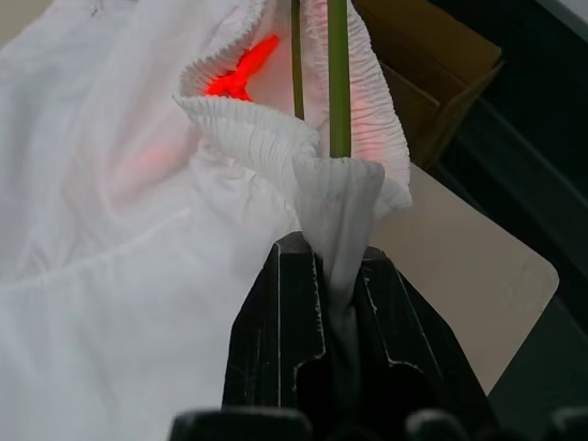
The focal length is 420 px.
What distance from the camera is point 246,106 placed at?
0.107 metres

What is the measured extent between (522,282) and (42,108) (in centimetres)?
38.1

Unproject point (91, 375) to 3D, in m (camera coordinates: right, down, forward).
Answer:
(-0.111, 0.085, 0.230)

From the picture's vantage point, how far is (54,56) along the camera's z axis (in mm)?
362

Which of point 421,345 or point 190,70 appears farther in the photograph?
point 190,70

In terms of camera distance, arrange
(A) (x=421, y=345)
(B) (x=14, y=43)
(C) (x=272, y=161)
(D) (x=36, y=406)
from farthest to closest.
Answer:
1. (B) (x=14, y=43)
2. (D) (x=36, y=406)
3. (C) (x=272, y=161)
4. (A) (x=421, y=345)

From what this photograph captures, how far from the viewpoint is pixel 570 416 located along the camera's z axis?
0.049m

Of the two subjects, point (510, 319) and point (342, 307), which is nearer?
point (342, 307)

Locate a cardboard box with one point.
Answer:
[436, 69]

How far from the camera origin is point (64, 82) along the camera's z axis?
346 mm

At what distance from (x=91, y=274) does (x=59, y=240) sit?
3.6 centimetres

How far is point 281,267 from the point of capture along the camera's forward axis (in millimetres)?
69

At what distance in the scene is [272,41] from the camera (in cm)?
13.7

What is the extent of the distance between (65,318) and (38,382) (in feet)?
0.119

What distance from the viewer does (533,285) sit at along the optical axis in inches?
11.63

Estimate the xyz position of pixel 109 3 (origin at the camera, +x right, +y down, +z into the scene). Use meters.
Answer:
(-0.177, -0.209, 0.407)

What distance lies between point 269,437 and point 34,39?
0.434m

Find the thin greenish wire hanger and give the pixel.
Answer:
[336, 66]

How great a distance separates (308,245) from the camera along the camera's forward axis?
0.243 feet
